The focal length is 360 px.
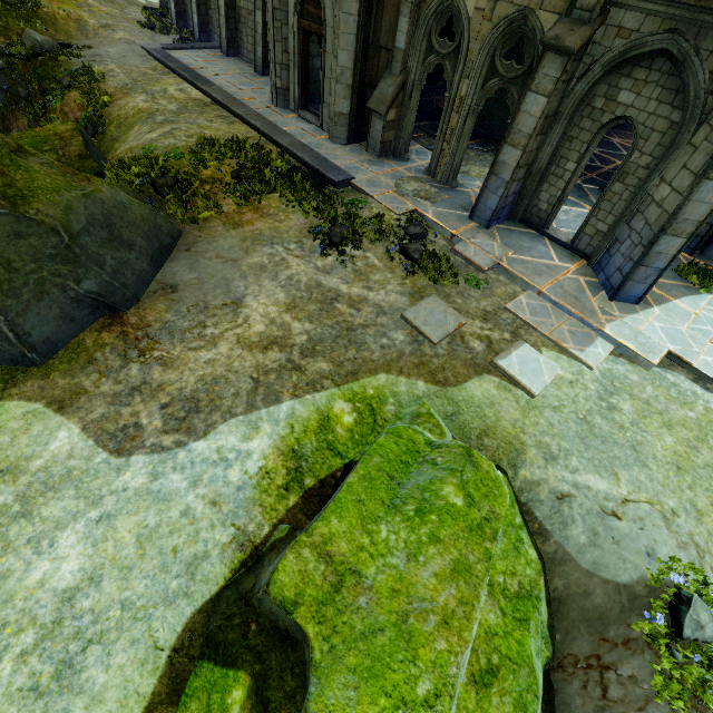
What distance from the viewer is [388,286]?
8367 mm

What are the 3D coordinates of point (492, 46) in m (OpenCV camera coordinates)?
(3.39, -7.70, 8.85)

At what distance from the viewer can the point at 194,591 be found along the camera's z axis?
439cm

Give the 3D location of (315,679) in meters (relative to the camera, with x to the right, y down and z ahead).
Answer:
(-0.35, 2.78, 3.08)

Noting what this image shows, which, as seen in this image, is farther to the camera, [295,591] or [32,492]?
[32,492]

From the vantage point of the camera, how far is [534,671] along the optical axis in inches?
168

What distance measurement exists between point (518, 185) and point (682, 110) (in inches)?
128

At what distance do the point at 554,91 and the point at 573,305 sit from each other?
15.1 ft

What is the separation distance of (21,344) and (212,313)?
299cm

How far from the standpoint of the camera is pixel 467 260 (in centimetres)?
911

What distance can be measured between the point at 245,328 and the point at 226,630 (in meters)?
4.90

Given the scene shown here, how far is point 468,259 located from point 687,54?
5.12 meters

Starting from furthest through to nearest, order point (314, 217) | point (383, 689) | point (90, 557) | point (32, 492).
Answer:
point (314, 217) > point (32, 492) > point (90, 557) > point (383, 689)

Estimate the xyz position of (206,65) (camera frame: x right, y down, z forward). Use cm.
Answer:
(-713, -1387, 1697)

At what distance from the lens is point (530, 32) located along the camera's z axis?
8.15m

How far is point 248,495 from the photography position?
5.18 metres

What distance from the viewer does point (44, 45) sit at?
1432 cm

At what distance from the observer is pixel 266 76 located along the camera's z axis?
1688 cm

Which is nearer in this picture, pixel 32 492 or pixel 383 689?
pixel 383 689

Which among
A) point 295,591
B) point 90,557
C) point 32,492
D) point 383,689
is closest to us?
point 383,689

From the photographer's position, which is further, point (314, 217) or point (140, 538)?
point (314, 217)

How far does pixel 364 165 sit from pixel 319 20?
4797 mm

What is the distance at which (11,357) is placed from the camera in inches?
232
